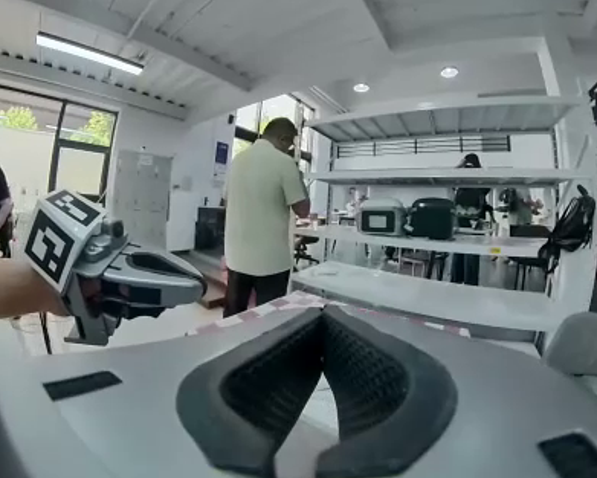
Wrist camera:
In the real scene, point x=388, y=228 and point x=142, y=280 are separated by 1.43 m, point to point.
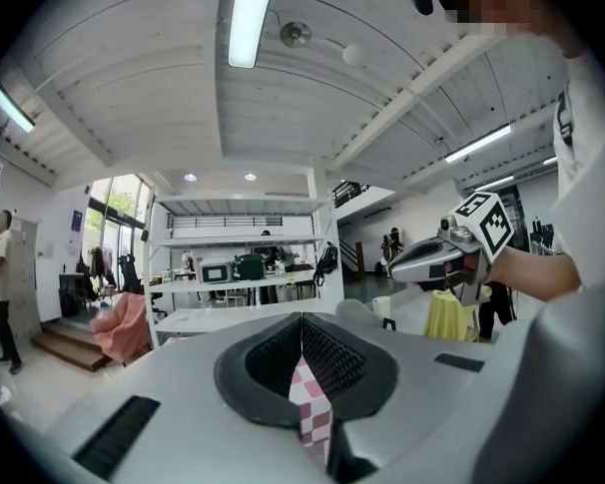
In the real scene, point x=427, y=158 and point x=316, y=232 are separated by 2.81 m, point to point.
